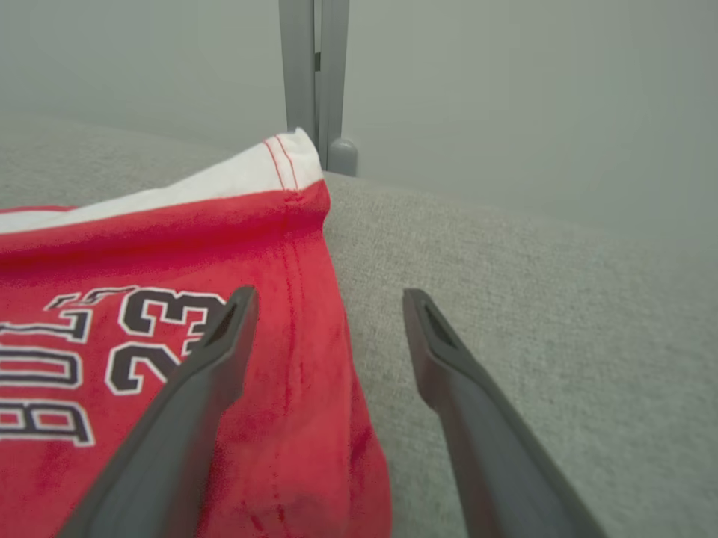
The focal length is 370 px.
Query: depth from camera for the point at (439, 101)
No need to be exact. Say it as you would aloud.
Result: Four hundred twenty-nine millimetres.
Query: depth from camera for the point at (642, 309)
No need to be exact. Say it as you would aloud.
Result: One hundred sixty-six millimetres.
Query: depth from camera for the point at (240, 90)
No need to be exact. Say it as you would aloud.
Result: Four hundred sixty-four millimetres.
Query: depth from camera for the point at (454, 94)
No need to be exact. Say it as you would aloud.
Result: Four hundred twenty millimetres.
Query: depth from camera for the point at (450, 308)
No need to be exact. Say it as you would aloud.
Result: One hundred fifty-one millimetres.
